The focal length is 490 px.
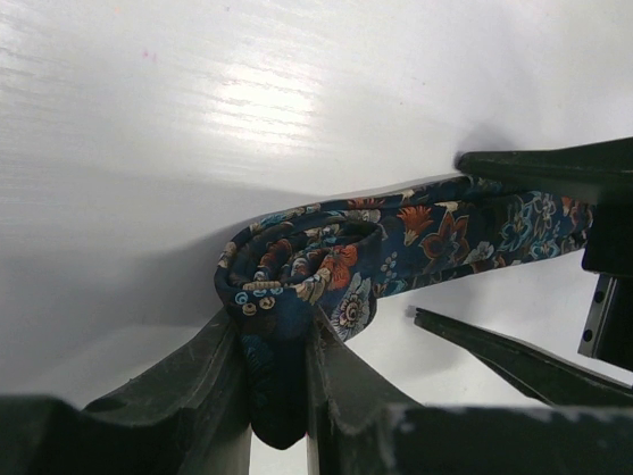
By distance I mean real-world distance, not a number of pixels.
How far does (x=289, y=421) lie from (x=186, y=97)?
0.092 metres

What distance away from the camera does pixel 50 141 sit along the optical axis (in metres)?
0.118

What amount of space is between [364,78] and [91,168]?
0.106m

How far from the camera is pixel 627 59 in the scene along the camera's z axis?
365mm

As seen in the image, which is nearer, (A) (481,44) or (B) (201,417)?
(B) (201,417)

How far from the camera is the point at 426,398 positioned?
11.17 inches

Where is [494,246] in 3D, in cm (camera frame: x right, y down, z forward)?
(8.8, 0.4, 24.8)

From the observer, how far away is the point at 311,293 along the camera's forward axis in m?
0.125

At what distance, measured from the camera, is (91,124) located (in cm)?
12.4

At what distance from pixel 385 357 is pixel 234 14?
168 millimetres

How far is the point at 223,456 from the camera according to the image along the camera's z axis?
0.261 ft

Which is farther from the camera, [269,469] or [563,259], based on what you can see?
[563,259]

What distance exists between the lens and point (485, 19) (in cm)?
23.2

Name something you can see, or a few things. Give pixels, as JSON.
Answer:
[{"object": "small coil", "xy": [296, 275]}]

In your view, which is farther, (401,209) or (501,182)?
(501,182)

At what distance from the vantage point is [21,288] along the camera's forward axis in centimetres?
12.0

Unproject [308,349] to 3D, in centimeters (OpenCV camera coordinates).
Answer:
(-0.2, 2.4, 10.4)

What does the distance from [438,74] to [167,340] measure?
0.513 feet
